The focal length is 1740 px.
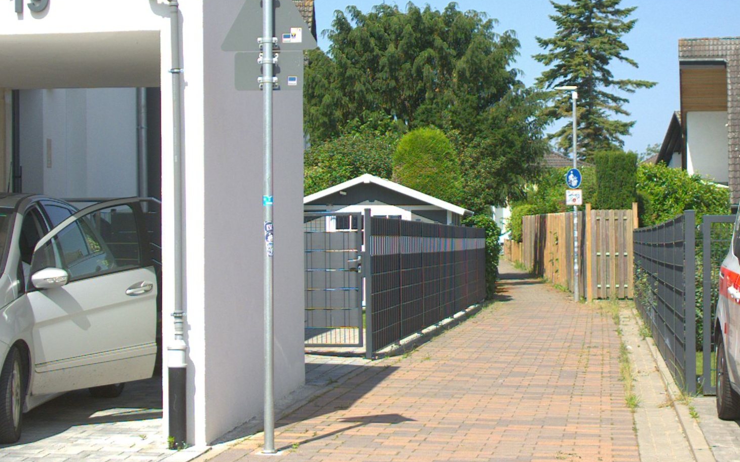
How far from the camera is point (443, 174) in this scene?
3647cm

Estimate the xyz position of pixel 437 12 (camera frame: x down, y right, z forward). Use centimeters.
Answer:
(-598, 186, 4780)

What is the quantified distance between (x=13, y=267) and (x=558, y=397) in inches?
206

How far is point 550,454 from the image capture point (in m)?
10.7

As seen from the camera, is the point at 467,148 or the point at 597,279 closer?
the point at 597,279

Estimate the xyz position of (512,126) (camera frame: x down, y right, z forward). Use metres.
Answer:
(-2.53, 3.46, 42.29)

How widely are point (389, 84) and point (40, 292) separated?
34723 mm

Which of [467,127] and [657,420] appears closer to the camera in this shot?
[657,420]

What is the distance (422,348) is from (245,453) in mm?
9811

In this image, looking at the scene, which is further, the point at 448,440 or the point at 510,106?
the point at 510,106

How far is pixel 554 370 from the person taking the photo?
17540mm

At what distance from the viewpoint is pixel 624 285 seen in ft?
116

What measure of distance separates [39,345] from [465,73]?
118ft

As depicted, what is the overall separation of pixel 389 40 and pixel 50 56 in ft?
113

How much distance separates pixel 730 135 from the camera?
65015mm

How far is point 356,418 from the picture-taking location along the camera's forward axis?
1251 cm

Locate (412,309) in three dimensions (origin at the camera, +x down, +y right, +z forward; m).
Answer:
(0.90, 0.49, 20.21)

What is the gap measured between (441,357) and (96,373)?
768 centimetres

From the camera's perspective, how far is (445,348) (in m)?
20.2

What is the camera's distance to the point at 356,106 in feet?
152

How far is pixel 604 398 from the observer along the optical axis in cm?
1452

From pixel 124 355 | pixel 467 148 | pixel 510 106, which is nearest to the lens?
pixel 124 355

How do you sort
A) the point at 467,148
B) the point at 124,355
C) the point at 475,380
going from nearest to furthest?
the point at 124,355
the point at 475,380
the point at 467,148
